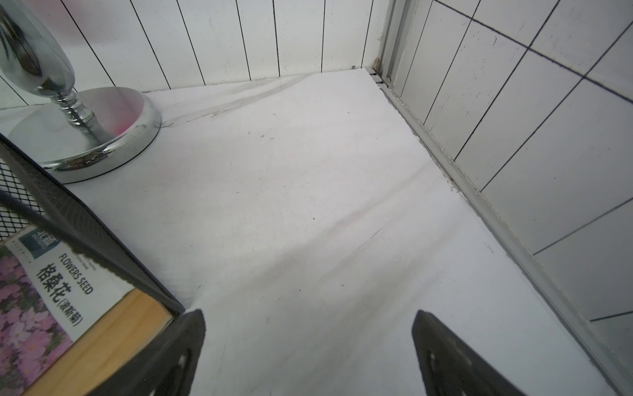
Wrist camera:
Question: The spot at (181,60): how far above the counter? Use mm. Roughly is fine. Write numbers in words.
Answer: twenty-seven millimetres

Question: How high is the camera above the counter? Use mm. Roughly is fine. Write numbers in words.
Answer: one hundred seventy millimetres

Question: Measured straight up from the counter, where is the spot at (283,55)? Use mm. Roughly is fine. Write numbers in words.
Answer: twenty-four millimetres

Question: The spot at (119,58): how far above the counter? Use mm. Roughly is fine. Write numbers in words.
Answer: thirty-four millimetres

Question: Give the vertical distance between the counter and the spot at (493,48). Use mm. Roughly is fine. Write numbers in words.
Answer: eighty-three millimetres

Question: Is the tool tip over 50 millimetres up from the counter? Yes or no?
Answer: yes

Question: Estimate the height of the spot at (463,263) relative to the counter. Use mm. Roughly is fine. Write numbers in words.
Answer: zero millimetres

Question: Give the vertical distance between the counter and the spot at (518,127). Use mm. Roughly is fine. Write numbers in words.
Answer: thirty-nine millimetres

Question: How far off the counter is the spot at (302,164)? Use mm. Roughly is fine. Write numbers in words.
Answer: zero millimetres

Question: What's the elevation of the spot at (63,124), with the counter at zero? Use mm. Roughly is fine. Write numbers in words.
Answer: twenty-one millimetres

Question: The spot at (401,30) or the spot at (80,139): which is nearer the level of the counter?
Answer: the spot at (80,139)

